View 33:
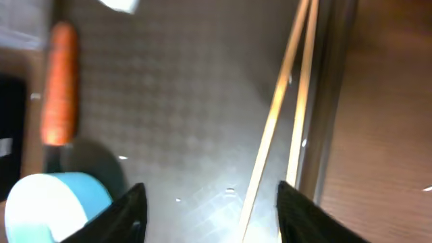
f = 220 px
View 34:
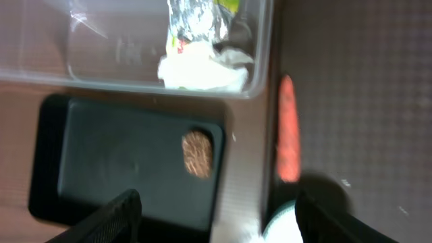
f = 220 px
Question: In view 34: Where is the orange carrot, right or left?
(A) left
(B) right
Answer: B

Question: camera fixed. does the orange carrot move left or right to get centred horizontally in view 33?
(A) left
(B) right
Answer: B

